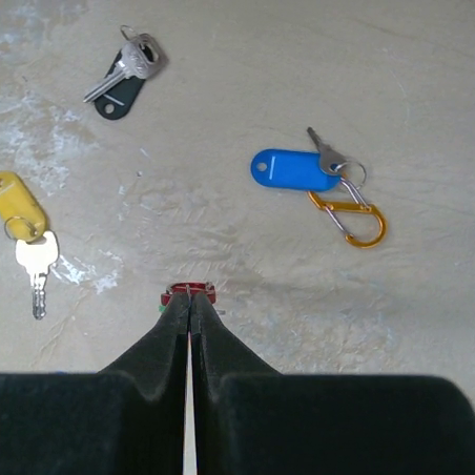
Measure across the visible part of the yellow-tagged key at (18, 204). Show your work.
True span ≈ 2.2 cm
Edge pixels: (1, 217), (31, 195)
Apparent span = sqrt((31 - 1)^2 + (217 - 195)^2) = 37 px
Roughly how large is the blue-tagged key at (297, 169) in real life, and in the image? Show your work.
True span ≈ 4.0 cm
Edge pixels: (251, 166), (324, 172)
Apparent span = sqrt((324 - 251)^2 + (172 - 166)^2) = 73 px
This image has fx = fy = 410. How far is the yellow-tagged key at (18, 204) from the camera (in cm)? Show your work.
Depth = focal length * true span / apparent span = 410 * 2.2 / 37 = 24.4 cm
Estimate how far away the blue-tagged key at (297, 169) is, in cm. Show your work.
Depth = focal length * true span / apparent span = 410 * 4.0 / 73 = 22.5 cm
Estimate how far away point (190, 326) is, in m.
0.111
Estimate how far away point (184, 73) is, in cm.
24.1
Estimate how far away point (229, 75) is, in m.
0.238
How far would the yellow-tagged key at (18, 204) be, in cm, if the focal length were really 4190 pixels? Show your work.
Depth = focal length * true span / apparent span = 4190 * 2.2 / 37 = 249.1 cm
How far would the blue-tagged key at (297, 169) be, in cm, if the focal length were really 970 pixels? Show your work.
Depth = focal length * true span / apparent span = 970 * 4.0 / 73 = 53.2 cm
